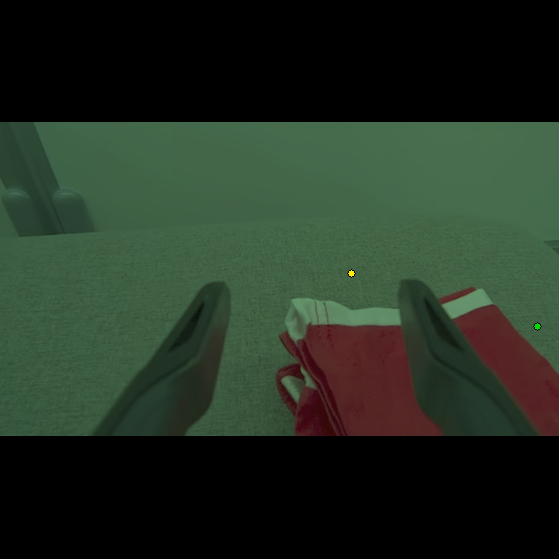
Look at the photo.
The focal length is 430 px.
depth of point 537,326 28.2cm.
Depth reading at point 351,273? 31.2cm.
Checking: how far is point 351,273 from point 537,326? 12.9cm.
